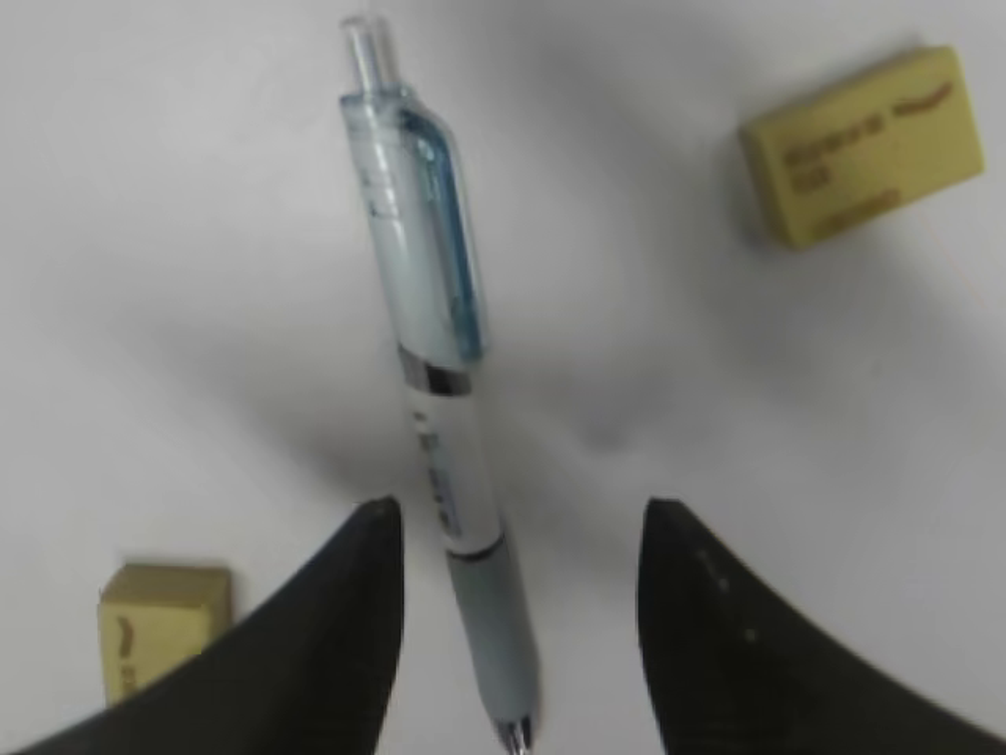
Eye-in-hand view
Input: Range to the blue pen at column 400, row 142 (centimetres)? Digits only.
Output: 12.6
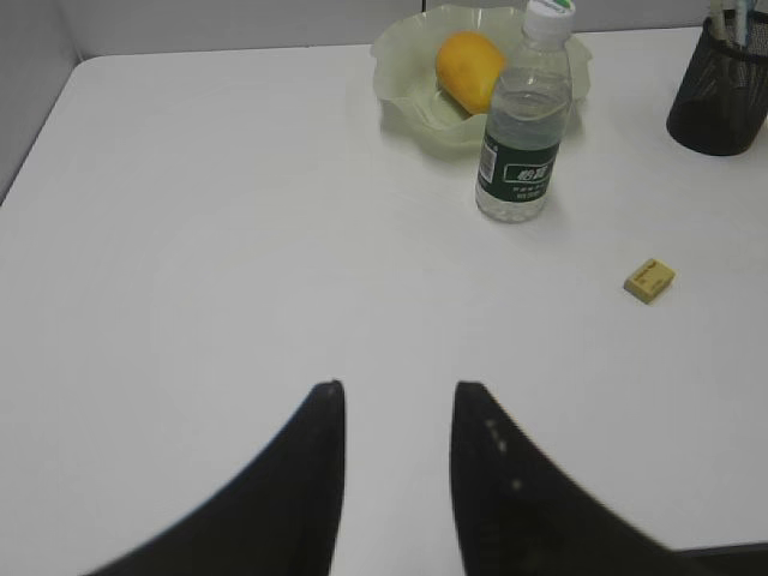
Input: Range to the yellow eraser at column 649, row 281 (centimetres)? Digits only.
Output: 43.5
